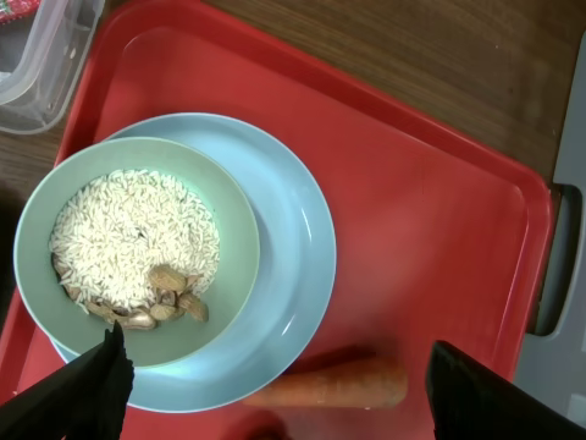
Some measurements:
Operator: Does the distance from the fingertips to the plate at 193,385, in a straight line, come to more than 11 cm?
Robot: Yes.
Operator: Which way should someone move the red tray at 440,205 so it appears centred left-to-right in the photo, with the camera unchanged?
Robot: Left.
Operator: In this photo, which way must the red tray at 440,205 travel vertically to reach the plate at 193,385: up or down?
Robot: Down.
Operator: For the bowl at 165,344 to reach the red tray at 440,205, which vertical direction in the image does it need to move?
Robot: Up.
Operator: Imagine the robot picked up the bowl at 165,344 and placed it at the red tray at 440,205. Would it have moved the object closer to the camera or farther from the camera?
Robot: Farther.
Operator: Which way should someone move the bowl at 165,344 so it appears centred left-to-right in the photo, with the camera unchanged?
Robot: Right.
